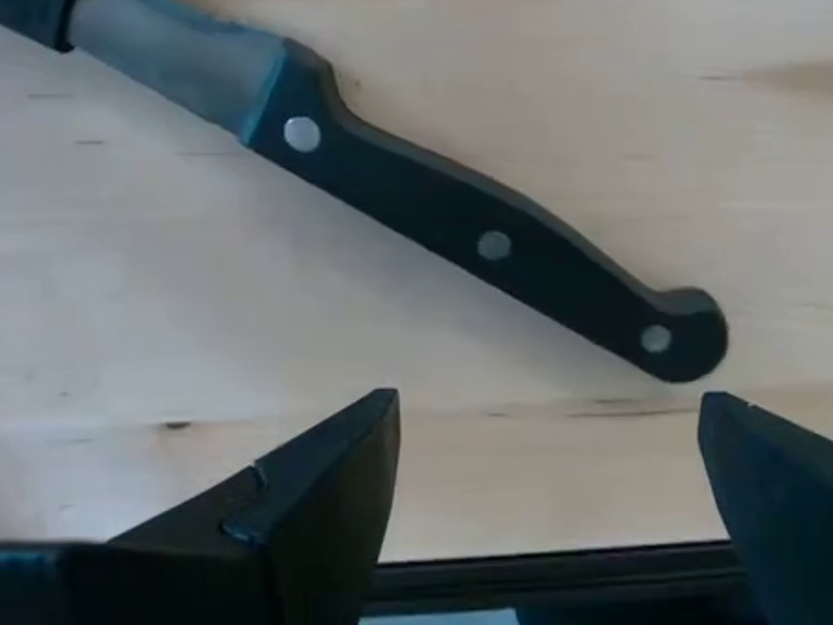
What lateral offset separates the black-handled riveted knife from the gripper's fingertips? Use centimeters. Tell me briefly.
Probably 5.4 cm left.
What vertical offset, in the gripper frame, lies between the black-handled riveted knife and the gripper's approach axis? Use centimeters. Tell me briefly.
That's 6.0 cm up, gripper frame.
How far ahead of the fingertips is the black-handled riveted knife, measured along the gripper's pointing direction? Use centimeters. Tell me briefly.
The black-handled riveted knife: 1.2 cm.
